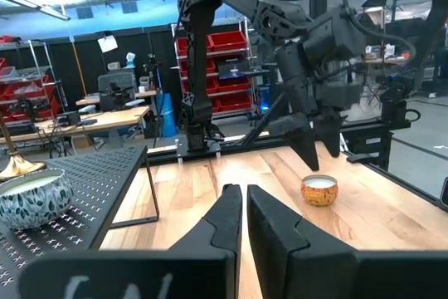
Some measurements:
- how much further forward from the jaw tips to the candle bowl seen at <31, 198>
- 9.6 centimetres
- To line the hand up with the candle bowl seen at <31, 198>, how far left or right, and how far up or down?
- Left: 16.7 centimetres / down: 5.6 centimetres
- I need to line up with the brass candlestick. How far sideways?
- Left: 29.8 centimetres
